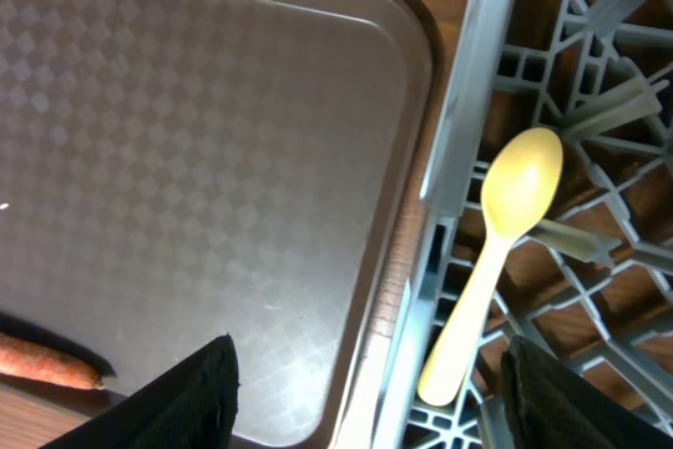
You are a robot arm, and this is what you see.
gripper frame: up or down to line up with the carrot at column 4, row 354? Down.
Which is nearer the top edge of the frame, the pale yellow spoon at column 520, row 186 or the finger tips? The pale yellow spoon at column 520, row 186.
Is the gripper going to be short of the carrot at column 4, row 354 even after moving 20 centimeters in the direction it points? Nope.
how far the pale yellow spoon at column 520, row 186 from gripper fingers 12.6 centimeters.
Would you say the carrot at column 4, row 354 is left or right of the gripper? Left.
